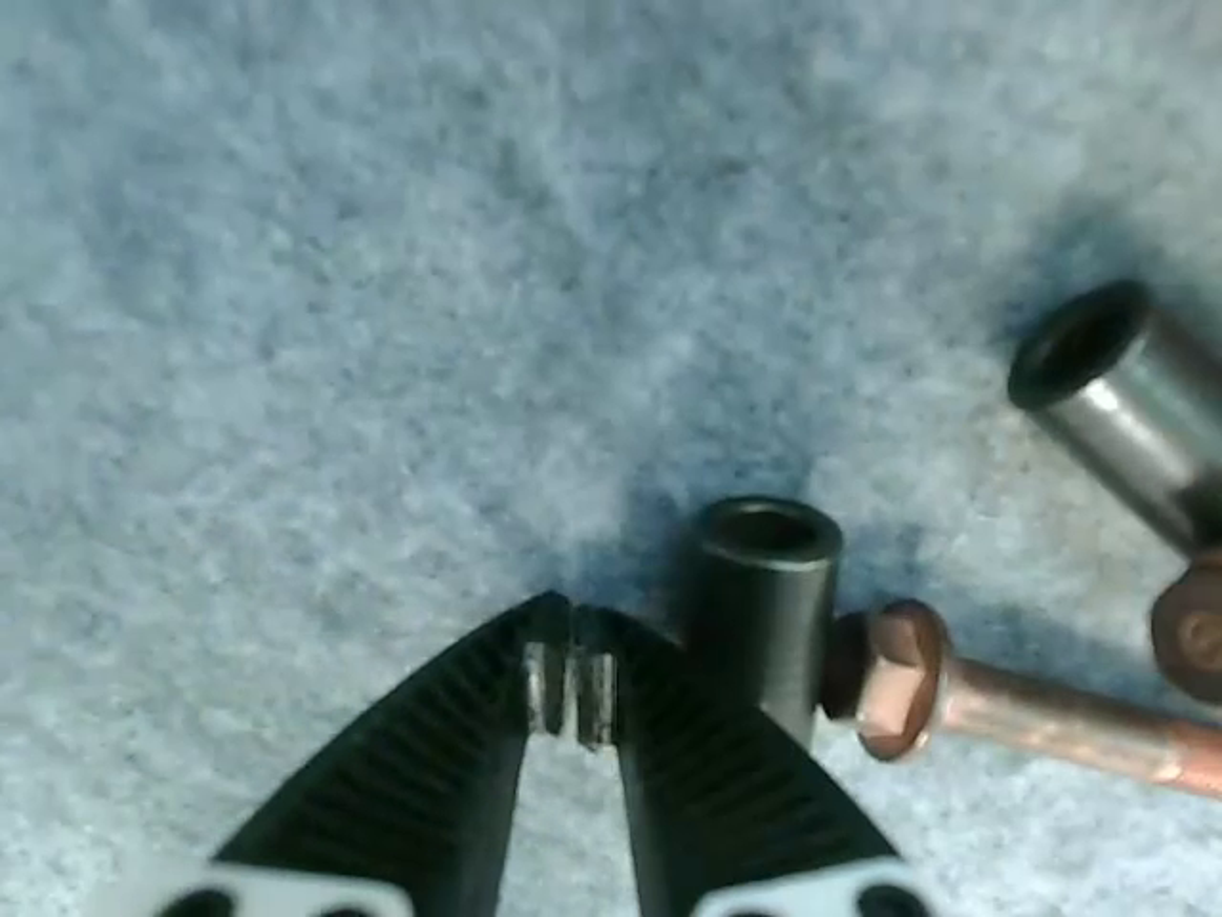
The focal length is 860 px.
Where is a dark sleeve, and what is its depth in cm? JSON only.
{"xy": [766, 593], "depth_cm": 9.8}
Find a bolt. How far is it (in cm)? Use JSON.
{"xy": [1033, 713], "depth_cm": 11.1}
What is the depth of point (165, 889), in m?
0.070
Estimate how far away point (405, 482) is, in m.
0.108
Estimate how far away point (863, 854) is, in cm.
8.2
